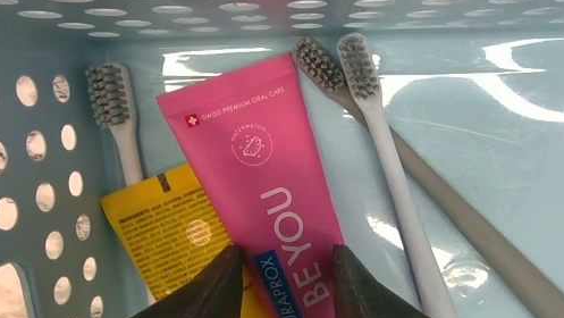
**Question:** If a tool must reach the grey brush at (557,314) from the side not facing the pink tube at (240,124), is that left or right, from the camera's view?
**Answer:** right

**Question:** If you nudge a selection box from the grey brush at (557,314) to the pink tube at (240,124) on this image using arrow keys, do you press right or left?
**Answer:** left

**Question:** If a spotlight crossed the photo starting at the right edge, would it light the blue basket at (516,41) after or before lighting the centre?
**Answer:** before

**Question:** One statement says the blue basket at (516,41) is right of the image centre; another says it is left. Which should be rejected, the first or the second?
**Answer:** the second

